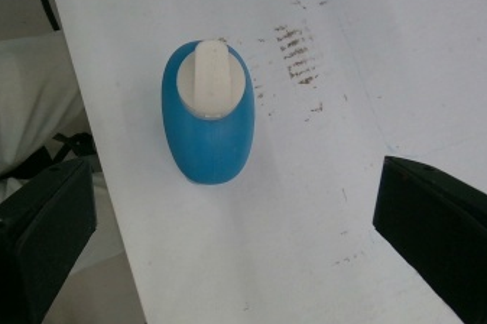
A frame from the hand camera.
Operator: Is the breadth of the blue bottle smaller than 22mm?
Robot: no
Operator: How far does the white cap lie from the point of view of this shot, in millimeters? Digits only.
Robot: 141
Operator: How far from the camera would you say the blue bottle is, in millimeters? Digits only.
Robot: 143
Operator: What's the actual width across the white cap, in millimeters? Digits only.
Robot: 32
